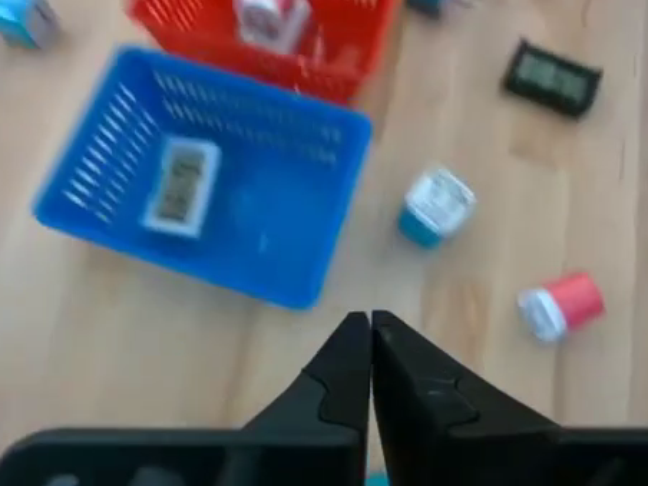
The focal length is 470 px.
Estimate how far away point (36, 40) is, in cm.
31.5
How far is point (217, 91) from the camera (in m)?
0.268
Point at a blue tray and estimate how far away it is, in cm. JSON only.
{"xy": [290, 138], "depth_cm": 29.0}
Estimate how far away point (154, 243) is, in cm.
29.0
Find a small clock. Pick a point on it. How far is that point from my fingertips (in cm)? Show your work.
Where the fingertips would meet: at (371, 329), depth ≈ 11.0 cm
Small clock: at (548, 79), depth ≈ 32.0 cm
Ahead = object depth − fingertip depth = 32.0 − 11.0 = 21.0 cm
Right of the fingertips ≈ 14.3 cm
Down from the fingertips ≈ -13.6 cm
Straight-line distance = √(ahead² + right² + down²) = √(21.0² + 14.3² + (-13.6)²) = 28.8 cm
